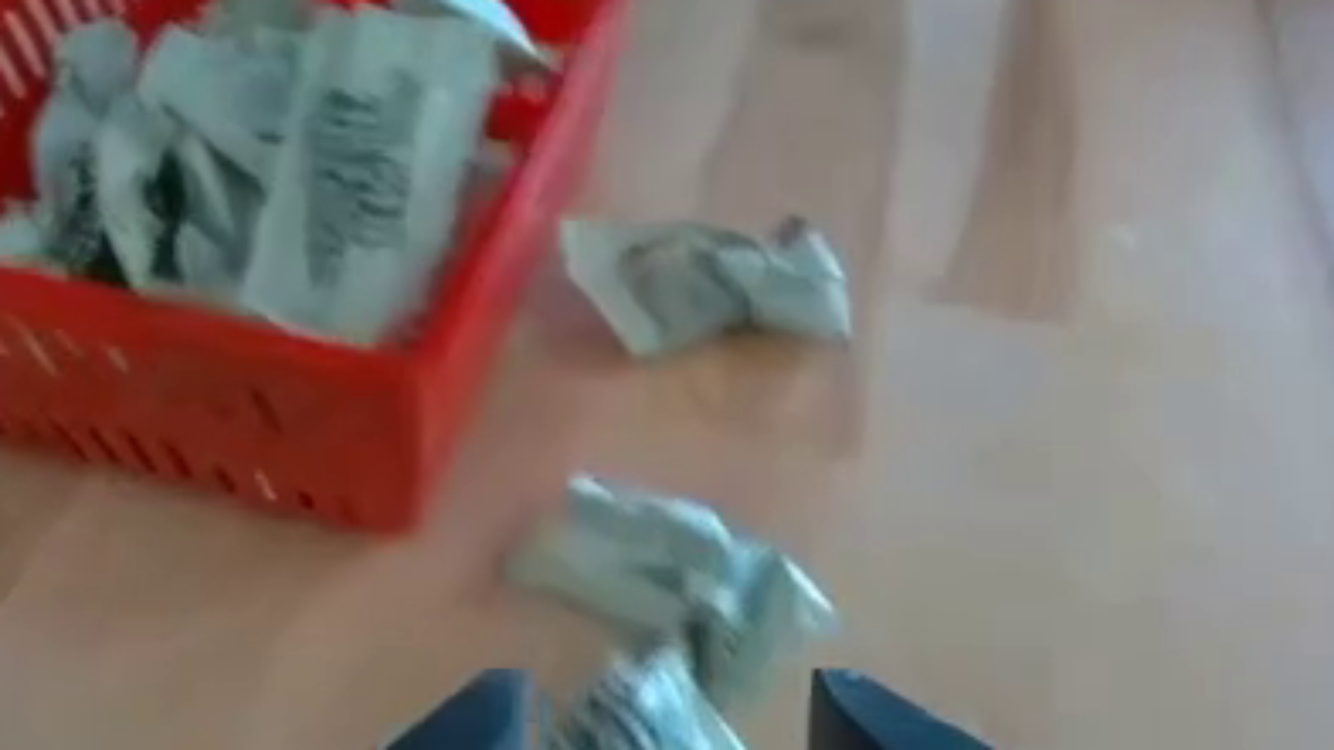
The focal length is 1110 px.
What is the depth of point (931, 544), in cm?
19.3
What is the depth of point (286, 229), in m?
0.159
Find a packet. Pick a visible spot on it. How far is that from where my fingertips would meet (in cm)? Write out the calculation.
Where the fingertips would meet: at (693, 732), depth ≈ 10.9 cm
Packet: at (371, 157), depth ≈ 16.5 cm
Ahead = object depth − fingertip depth = 16.5 − 10.9 = 5.6 cm
Right of the fingertips ≈ -4.2 cm
Down from the fingertips ≈ -7.6 cm
Straight-line distance = √(ahead² + right² + down²) = √(5.6² + (-4.2)² + (-7.6)²) = 10.3 cm
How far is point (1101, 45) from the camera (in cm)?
30.0
